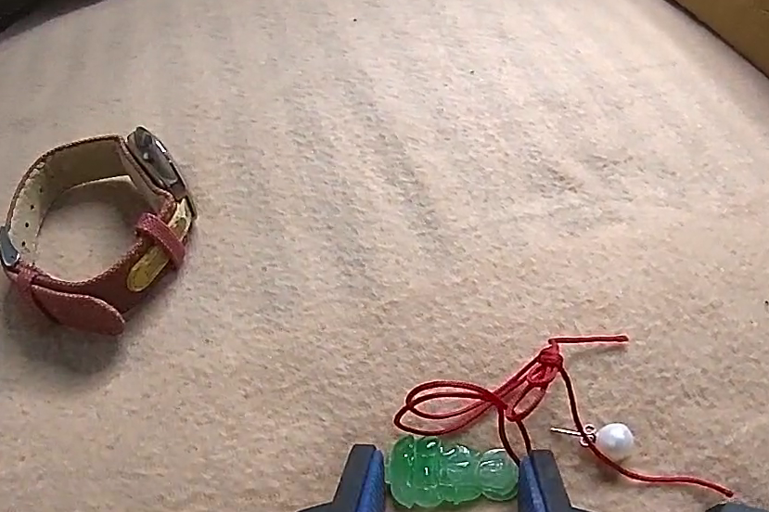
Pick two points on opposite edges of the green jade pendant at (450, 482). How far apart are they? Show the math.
Physical size ≈ 1.5 cm
Endpoints: (449, 507), (454, 439)
Size in the image = sqrt((454 - 449)^2 + (507 - 439)^2) = 68 px
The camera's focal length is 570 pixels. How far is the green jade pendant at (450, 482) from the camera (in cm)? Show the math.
Depth = focal length * physical size / size in the image = 570 * 1.5 / 68 = 12.6 cm
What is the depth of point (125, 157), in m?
0.138
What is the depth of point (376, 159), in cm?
16.6
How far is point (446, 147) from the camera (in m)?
0.171
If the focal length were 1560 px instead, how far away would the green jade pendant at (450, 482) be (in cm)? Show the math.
Depth = focal length * physical size / size in the image = 1560 * 1.5 / 68 = 34.4 cm
